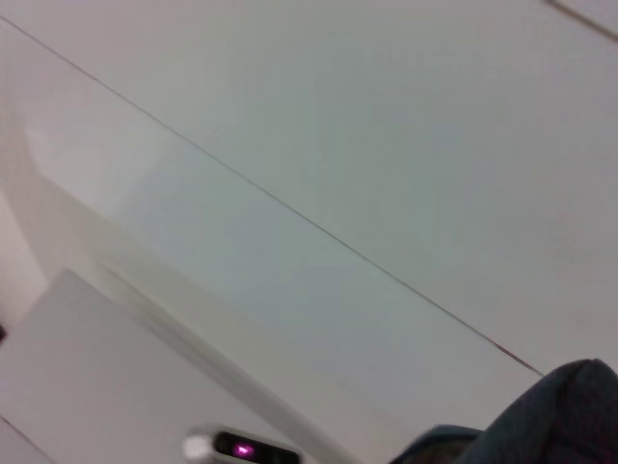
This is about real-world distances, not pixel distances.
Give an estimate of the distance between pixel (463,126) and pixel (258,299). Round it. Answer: About 0.55 meters
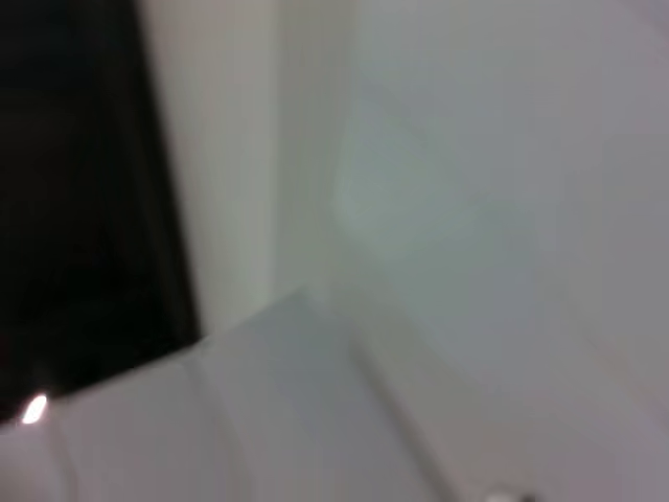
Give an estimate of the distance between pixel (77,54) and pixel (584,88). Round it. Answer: About 0.89 meters
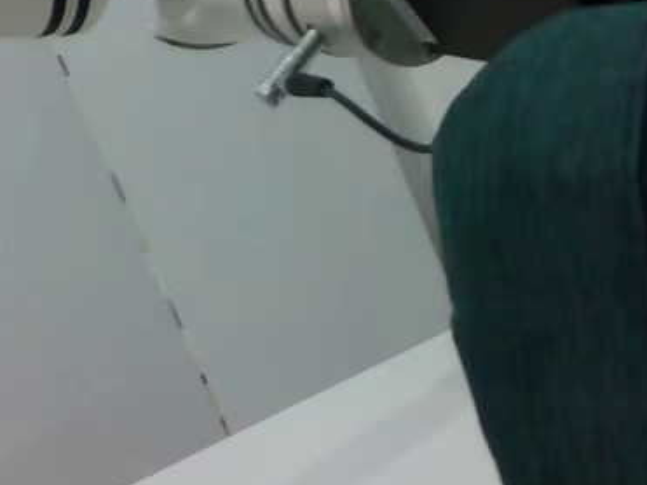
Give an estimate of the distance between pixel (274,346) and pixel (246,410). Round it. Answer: About 0.09 meters
